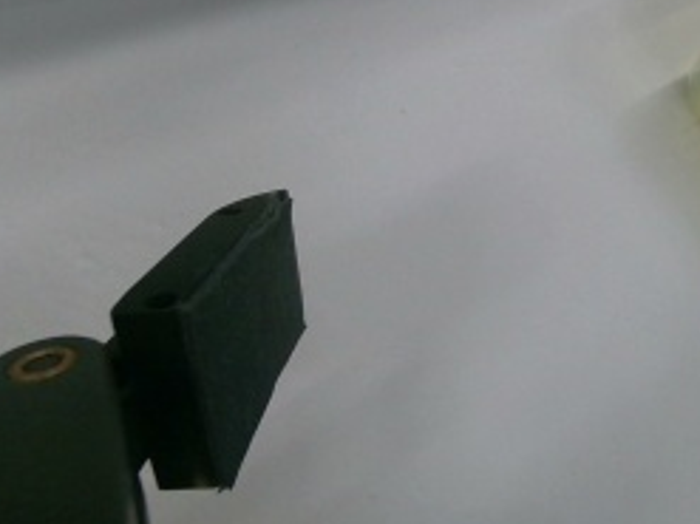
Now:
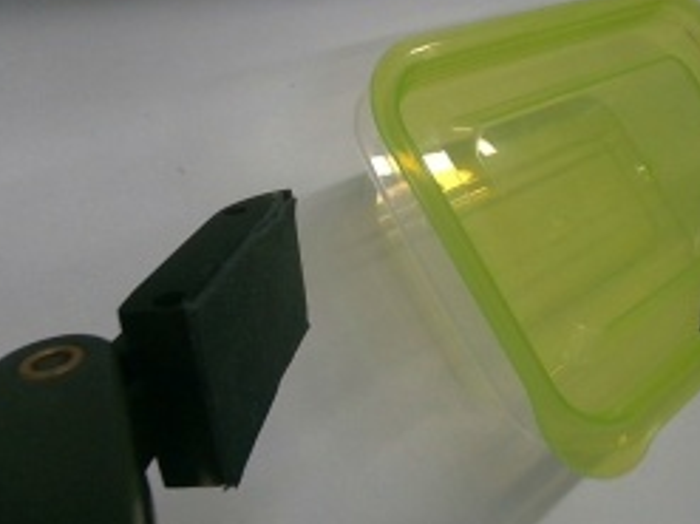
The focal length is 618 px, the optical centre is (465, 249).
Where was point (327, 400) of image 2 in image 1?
[541, 293]
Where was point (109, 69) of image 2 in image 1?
[339, 36]
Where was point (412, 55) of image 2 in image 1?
moved
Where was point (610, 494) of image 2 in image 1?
out of view
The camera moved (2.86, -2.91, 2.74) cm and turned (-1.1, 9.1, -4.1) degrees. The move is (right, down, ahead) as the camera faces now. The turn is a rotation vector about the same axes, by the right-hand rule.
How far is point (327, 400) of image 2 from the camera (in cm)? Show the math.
In image 1: (541, 293)
Lens distortion: small
With the camera's turn undone = (541, 293) rotated by (1.1, -9.1, 4.1) degrees = (440, 283)
Disparity in y = 283 - 400 = -117 px
Pixels from centre = 283 - 249 = 34 px
Depth = (focal length * move down - pixels from centre * move ahead) / disparity = (618 * (-2.91) - 34 * 2.74) / (-117) = (-1798.38 - 93.16) / (-117) = -1891.54 / (-117) = 16.2 cm
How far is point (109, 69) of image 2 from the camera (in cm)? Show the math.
In image 1: (339, 36)
Lens distortion: small
With the camera's turn undone = (339, 36) rotated by (1.1, -9.1, 4.1) degrees = (248, 0)
Disparity in x = 248 - 109 = 139 px
Pixels from centre = 248 - 465 = -217 px
Depth = (focal length * move right - pixels from centre * move ahead) / disparity = (618 * 2.86 - (-217) * 2.74) / 139 = (1767.48 - (-594.58)) / 139 = 2362.06 / 139 = 17.0 cm
